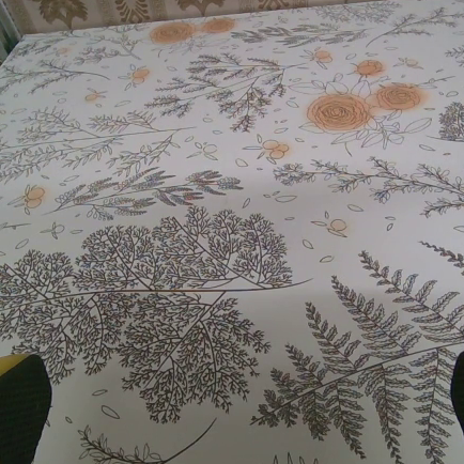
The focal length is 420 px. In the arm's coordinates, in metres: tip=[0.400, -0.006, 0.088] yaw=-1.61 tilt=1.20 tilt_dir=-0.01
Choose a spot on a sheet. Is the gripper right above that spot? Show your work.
Sheet: at (248, 225)
Going straight down, the gripper lands at: (268, 454)
Offset right in the image: about -0.004 m
Offset up in the image: about 0.106 m
Image right, in the arm's axes = (cos(yaw), sin(yaw)) = (cos(-1.61), sin(-1.61)) = (-0.039, -0.999)
Image up, in the arm's axes = (-sin(yaw), cos(yaw)) = (0.999, -0.039)
Move = offset right * image right + offset up * image up = -0.004 * (-0.039, -0.999) + 0.106 * (0.999, -0.039) = (0.106, 0.000) m
Target = tip + move = (0.400, -0.006) + (0.106, 0.000) = (0.506, -0.006) m
Length of the move = sqrt(0.106^2 + 0.000^2) = 0.106 m
Lined up (within 0.02 m)? 0.106 >= 0.02, so no
